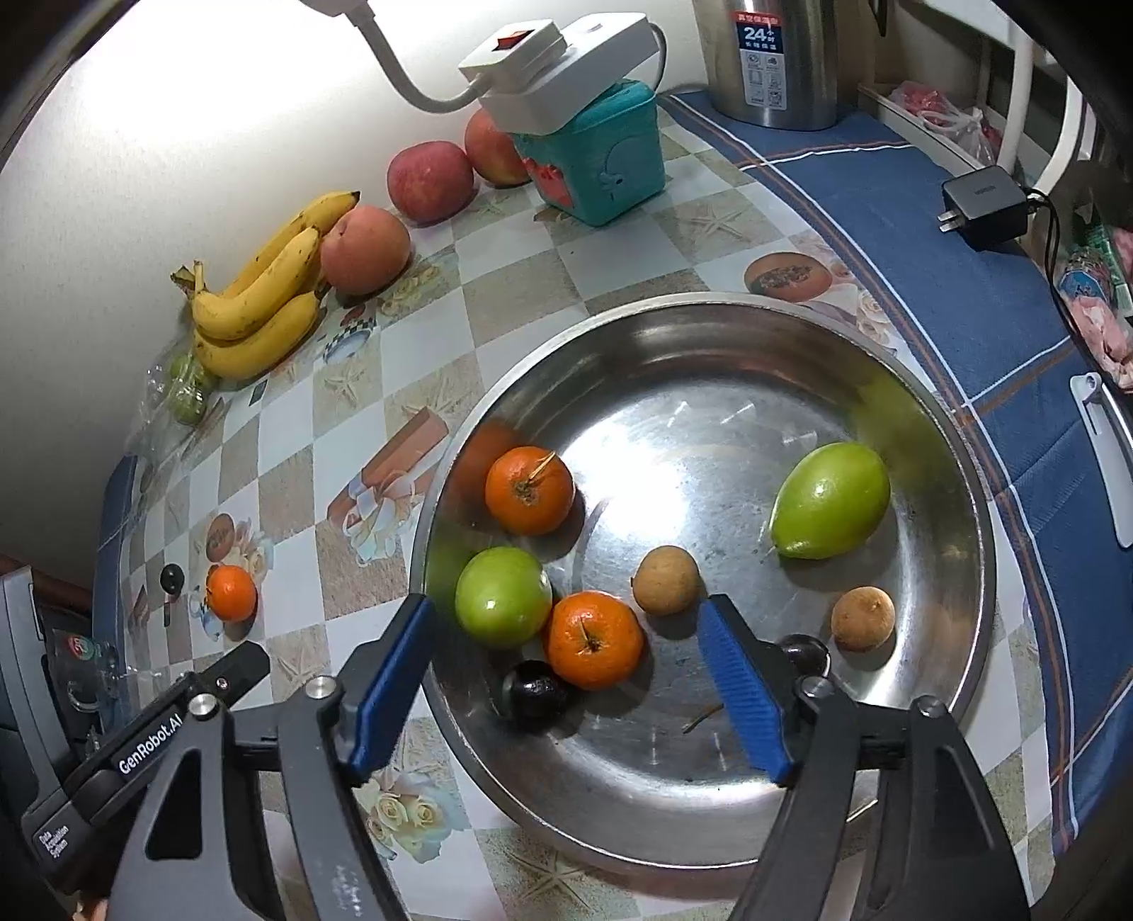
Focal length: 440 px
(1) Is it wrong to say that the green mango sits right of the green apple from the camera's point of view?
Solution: No
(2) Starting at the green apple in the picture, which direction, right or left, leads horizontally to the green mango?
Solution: Right
